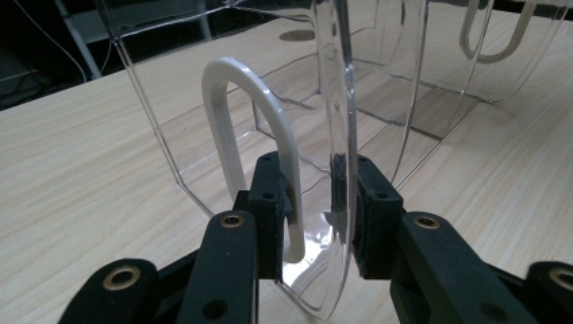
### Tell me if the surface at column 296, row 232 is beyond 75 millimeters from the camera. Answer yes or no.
yes

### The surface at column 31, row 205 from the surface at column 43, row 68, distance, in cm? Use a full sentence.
The distance from the surface at column 31, row 205 to the surface at column 43, row 68 is 199.3 centimeters.

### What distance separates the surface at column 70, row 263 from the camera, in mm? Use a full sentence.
The distance between the lens and the surface at column 70, row 263 is 163 millimeters.

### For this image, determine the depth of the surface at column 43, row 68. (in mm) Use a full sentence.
The range from the camera to the surface at column 43, row 68 is 1669 millimeters.

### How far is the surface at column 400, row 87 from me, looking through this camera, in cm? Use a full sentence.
The surface at column 400, row 87 sits 28.3 centimeters from the camera.

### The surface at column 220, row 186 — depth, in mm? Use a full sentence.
The z-distance from the camera to the surface at column 220, row 186 is 200 millimeters.

